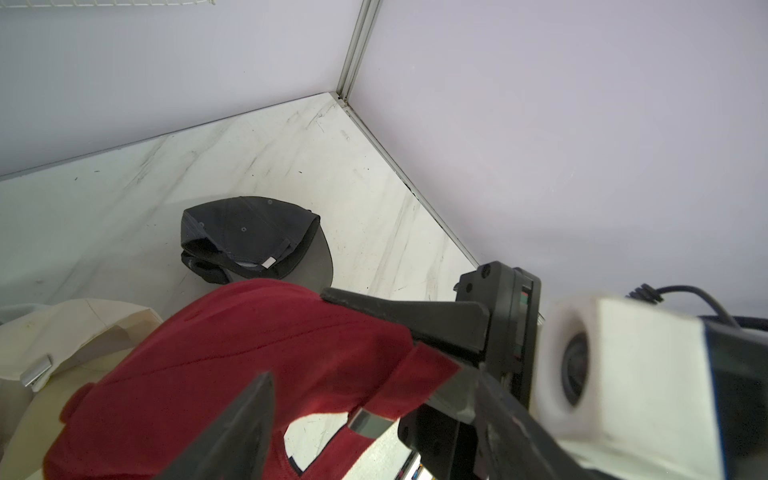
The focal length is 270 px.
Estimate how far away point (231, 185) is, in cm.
53.1
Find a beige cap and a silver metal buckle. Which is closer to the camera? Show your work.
Beige cap: at (62, 353), depth ≈ 25.7 cm
Silver metal buckle: at (369, 422), depth ≈ 12.2 cm
Depths: 12.2 < 25.7
Answer: silver metal buckle
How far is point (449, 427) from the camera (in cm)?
13.1
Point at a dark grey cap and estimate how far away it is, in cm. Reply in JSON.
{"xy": [250, 236], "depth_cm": 48.0}
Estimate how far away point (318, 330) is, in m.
0.117
